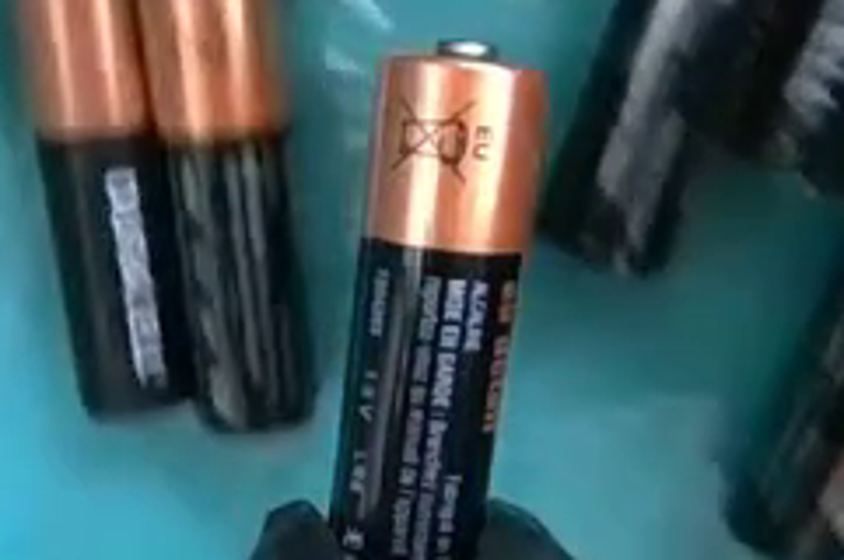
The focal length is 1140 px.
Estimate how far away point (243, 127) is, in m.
0.12
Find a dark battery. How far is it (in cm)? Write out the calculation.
Pixel: (211, 1)
Edge pixels: (175, 203), (290, 189)
Size in pixels = √((290 - 175)² + (203 - 189)²) = 116 px
Physical size ≈ 1.2 cm
Depth = focal length · physical size / size in pixels = 1140 · 1.2 / 116 = 11.8 cm
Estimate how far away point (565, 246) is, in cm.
10.8
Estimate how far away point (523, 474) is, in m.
0.13
